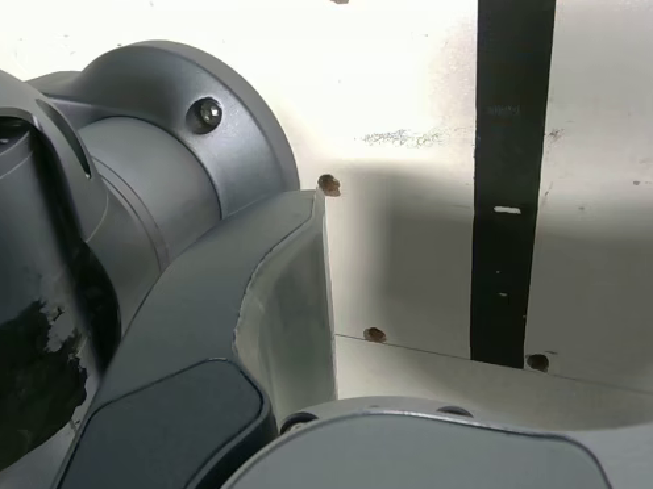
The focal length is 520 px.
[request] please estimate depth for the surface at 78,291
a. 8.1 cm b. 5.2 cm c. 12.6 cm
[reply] c. 12.6 cm
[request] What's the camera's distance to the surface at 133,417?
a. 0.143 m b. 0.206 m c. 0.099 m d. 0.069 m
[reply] d. 0.069 m
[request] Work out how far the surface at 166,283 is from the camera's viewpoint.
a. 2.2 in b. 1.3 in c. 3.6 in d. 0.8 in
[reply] c. 3.6 in
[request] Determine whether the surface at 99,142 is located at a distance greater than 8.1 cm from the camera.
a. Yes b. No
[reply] a. Yes
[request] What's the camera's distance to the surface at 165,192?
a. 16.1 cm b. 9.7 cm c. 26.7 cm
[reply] a. 16.1 cm
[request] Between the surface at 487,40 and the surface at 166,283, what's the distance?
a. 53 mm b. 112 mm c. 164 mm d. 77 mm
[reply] b. 112 mm
